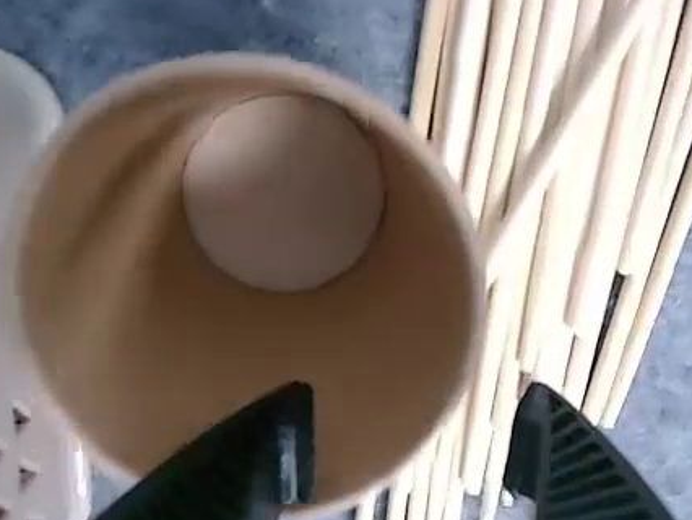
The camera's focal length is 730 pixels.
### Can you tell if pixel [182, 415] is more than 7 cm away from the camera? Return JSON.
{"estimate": true}

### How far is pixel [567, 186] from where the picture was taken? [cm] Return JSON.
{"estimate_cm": 19.2}

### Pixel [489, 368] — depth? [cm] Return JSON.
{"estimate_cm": 20.2}

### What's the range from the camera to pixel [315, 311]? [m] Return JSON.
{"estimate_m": 0.191}

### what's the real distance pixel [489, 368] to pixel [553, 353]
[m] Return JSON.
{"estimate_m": 0.018}

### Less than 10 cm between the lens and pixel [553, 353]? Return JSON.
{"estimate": false}

